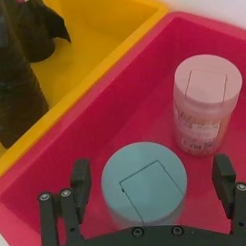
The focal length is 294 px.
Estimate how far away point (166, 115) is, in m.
0.295
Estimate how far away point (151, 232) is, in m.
0.111
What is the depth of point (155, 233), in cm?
11.0
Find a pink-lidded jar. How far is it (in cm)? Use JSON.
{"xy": [206, 104], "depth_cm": 20.5}
